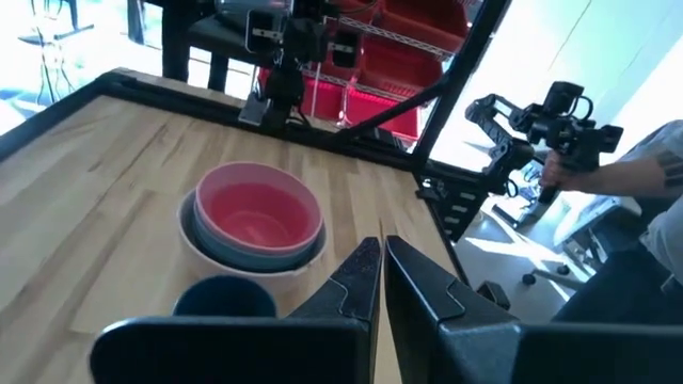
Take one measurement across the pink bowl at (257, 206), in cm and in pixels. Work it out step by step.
True span ≈ 14.8 cm
Edges: (197, 196), (321, 219)
Span in the image = sqrt((321 - 197)^2 + (219 - 196)^2) = 126 px
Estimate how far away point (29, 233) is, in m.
0.411
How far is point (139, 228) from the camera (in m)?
0.468
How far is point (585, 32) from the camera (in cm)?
254.2
